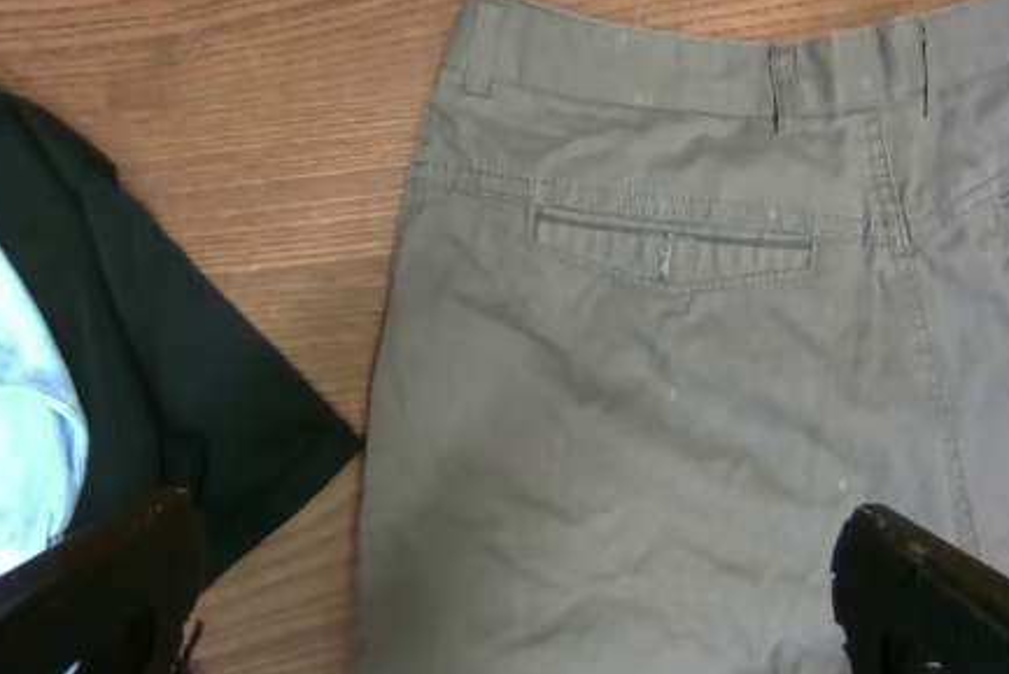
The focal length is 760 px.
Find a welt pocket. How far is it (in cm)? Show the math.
Location: (658, 253)
Opposite edges: (533, 241), (809, 268)
Size in pixels = √((809 - 533)² + (268 - 241)²) = 277 px
True size ≈ 13.6 cm
Distance from the camera = focal length · true size / size in pixels = 760 · 13.6 / 277 = 37.3 cm
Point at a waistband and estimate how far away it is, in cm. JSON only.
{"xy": [530, 47], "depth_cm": 37.9}
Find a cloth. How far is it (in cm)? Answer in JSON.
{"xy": [814, 276], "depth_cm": 37.1}
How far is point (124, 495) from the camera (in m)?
0.319
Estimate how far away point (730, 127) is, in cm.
37.9
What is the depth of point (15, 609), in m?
0.062
